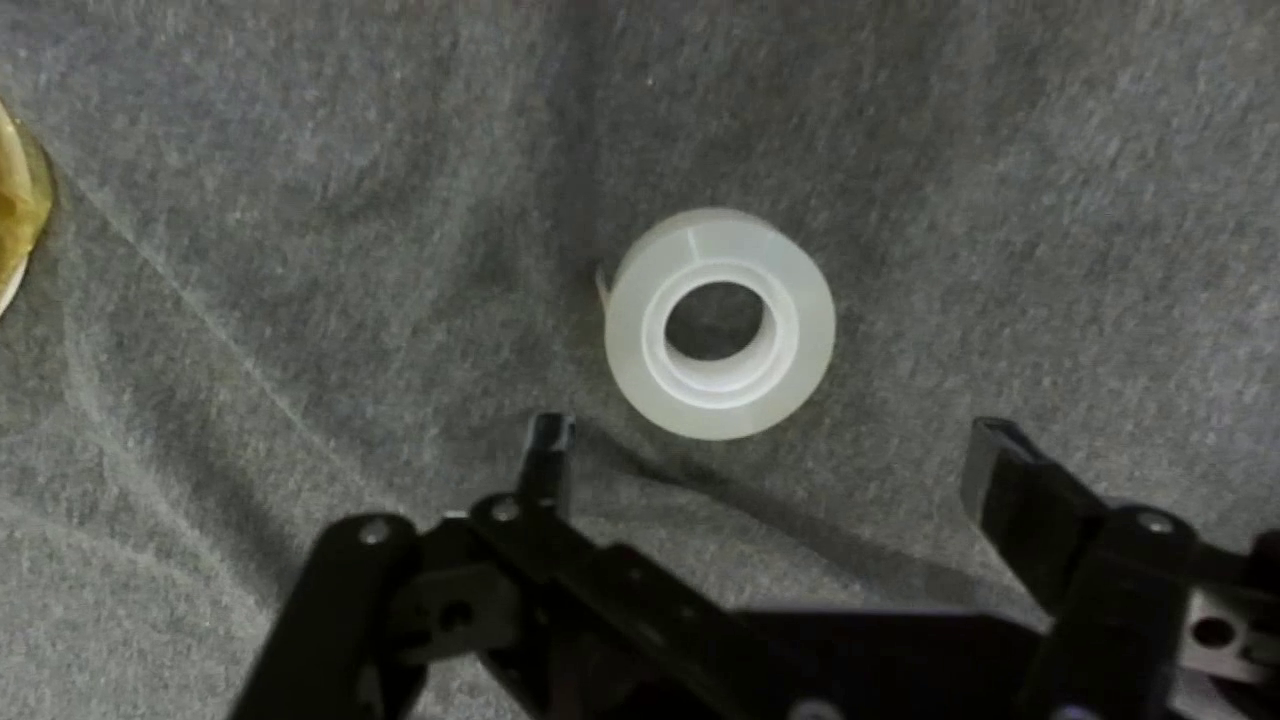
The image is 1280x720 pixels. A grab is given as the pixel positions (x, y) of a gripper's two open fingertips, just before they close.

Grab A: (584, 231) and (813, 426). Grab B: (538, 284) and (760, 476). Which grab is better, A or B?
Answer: A

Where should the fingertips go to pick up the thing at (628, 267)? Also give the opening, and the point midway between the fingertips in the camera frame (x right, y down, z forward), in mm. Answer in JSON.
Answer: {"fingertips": [[572, 363], [868, 278]], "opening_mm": 78, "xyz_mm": [20, -11, 186]}

